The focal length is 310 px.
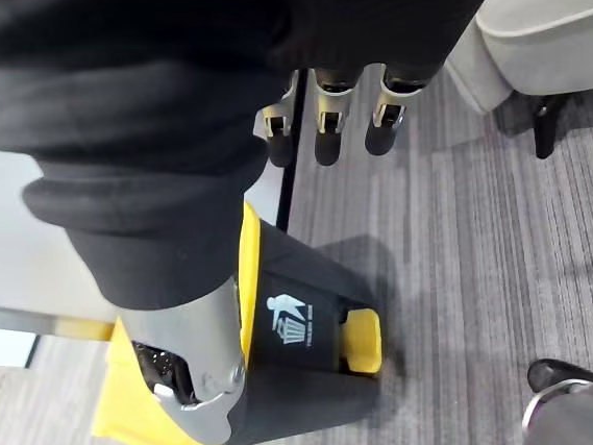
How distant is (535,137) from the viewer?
0.598 meters

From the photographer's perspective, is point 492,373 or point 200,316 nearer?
point 200,316

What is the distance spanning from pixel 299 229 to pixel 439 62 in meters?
0.838

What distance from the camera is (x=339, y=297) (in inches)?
24.57

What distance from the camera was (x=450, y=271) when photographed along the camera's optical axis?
616mm

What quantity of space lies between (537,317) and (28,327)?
795mm

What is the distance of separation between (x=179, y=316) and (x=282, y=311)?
411 mm

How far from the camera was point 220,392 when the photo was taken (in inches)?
2.96

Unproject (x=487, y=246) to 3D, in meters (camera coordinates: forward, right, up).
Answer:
(0.596, 0.347, -0.044)

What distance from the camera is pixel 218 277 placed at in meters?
0.062

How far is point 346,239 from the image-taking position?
79.6 cm

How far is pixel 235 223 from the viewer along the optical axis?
60mm

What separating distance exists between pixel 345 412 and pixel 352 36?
61.2 cm

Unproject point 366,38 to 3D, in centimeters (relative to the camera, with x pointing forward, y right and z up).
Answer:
(6.2, 1.4, 3.6)

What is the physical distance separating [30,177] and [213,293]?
0.619 m

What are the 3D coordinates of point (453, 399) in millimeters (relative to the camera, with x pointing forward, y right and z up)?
(538, 261, -295)

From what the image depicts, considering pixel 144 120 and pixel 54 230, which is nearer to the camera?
pixel 144 120

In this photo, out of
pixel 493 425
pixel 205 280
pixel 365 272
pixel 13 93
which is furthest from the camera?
pixel 365 272

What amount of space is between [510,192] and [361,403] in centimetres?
47.6

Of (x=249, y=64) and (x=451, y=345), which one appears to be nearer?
(x=249, y=64)

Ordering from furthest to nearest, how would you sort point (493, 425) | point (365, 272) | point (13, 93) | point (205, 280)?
point (365, 272)
point (493, 425)
point (205, 280)
point (13, 93)

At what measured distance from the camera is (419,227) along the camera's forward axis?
68.7 cm

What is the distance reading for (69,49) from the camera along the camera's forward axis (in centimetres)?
3.6
